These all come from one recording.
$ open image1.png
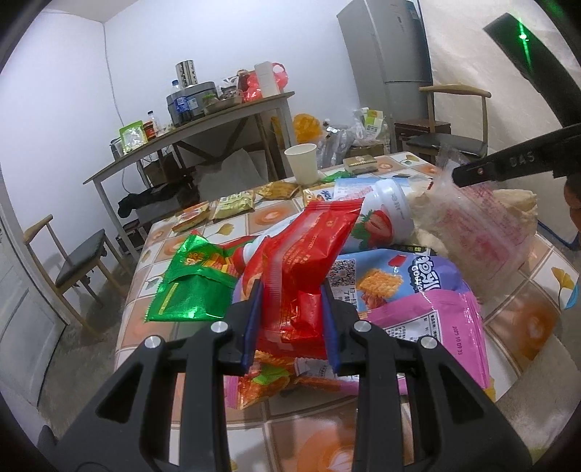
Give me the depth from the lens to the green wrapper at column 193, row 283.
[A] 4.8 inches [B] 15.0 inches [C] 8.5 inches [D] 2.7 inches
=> [C] 8.5 inches
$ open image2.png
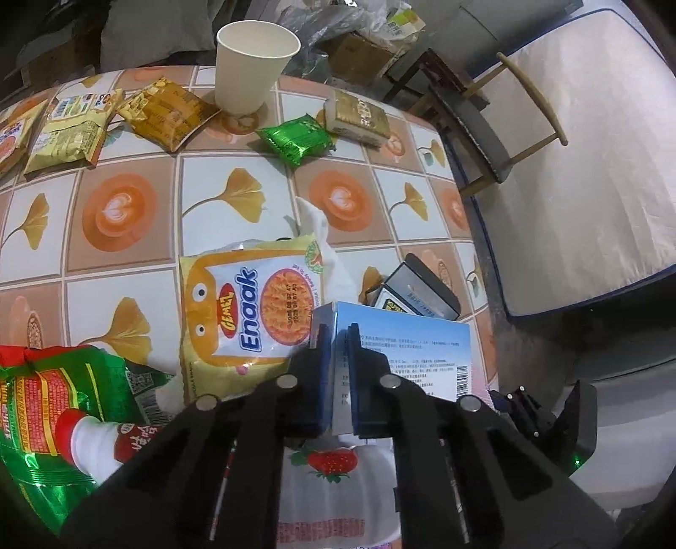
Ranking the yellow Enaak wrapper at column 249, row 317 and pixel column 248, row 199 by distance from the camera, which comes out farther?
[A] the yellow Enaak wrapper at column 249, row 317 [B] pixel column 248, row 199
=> [B] pixel column 248, row 199
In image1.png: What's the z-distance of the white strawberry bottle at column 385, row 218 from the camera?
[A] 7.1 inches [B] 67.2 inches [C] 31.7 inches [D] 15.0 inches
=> [A] 7.1 inches
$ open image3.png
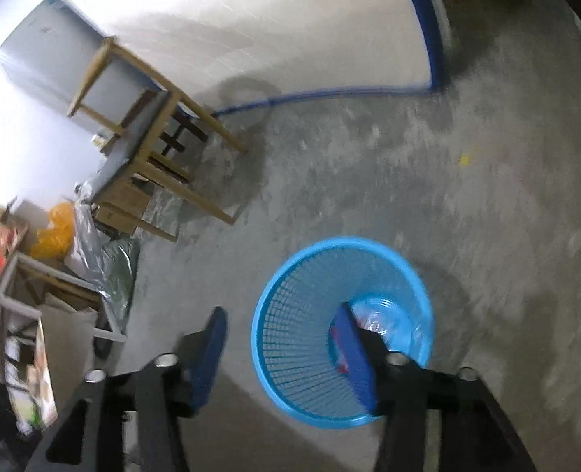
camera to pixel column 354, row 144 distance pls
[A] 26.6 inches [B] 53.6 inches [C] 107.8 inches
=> [A] 26.6 inches
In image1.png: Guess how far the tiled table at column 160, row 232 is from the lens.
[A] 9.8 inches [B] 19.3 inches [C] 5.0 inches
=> [B] 19.3 inches
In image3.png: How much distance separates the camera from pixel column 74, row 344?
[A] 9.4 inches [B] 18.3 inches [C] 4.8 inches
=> [B] 18.3 inches
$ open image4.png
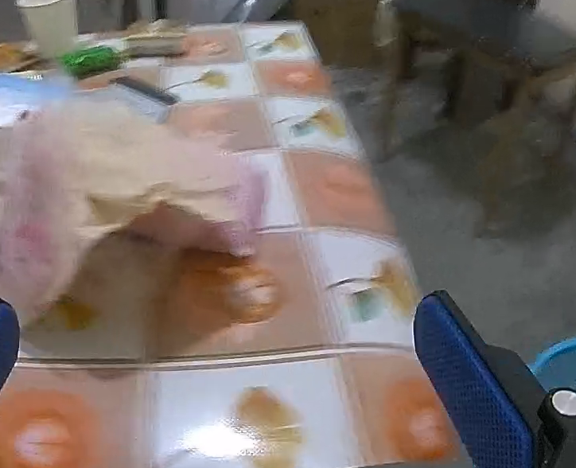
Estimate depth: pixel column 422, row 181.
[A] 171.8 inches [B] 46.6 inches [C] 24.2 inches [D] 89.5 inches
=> [B] 46.6 inches
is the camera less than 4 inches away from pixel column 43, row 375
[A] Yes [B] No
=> [B] No
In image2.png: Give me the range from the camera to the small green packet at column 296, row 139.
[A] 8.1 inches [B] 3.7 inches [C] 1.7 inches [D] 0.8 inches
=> [A] 8.1 inches
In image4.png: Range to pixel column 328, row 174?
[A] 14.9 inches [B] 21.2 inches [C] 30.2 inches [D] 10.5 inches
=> [A] 14.9 inches
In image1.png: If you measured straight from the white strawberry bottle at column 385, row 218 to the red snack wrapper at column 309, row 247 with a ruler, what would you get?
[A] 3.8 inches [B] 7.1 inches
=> [A] 3.8 inches
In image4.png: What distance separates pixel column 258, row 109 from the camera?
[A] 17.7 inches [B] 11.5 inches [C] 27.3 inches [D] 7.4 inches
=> [A] 17.7 inches
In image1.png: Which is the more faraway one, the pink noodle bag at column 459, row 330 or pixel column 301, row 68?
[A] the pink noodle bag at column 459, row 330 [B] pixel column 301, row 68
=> [B] pixel column 301, row 68
